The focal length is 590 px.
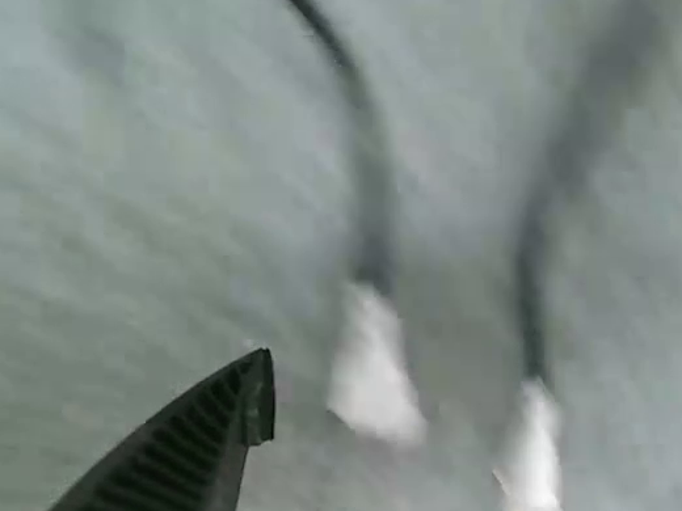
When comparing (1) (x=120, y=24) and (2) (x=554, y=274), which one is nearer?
(1) (x=120, y=24)

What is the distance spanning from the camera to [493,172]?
0.178 meters

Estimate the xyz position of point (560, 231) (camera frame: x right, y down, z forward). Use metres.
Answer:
(0.070, -0.008, 0.191)

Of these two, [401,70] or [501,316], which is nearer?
[401,70]

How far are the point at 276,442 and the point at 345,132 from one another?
10.4 cm

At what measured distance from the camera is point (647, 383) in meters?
0.220

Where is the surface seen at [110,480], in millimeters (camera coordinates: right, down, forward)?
(-34, 33, 86)

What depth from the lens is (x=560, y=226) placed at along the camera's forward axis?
190mm

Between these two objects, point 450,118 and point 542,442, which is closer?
point 450,118

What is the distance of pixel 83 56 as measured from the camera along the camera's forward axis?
14.4cm

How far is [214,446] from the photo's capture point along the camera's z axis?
9.8cm

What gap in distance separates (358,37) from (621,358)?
14.5cm

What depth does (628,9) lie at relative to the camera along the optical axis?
0.171 metres

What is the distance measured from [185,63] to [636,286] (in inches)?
6.32

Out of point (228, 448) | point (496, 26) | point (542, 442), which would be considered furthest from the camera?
point (542, 442)

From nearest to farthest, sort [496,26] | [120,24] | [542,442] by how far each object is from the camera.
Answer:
[120,24] < [496,26] < [542,442]

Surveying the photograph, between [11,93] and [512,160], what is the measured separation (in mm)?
136

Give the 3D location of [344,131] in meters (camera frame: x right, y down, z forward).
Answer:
(0.001, -0.034, 0.164)

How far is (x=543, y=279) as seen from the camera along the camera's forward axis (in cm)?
19.5

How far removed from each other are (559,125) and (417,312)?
0.230 feet

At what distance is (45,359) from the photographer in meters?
0.169

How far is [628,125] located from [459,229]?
0.195ft

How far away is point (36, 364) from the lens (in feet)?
0.555
